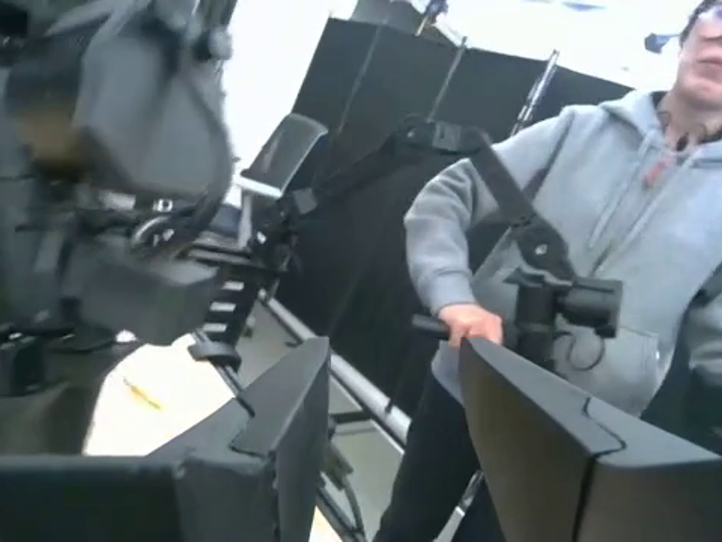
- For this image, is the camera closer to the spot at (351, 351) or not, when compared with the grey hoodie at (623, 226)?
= no
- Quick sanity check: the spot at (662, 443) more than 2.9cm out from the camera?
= yes
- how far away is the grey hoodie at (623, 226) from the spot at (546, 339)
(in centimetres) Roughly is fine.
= 25
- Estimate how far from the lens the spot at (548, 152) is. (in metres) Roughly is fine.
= 0.75
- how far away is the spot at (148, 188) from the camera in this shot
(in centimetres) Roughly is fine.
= 19
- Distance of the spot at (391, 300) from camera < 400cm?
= yes
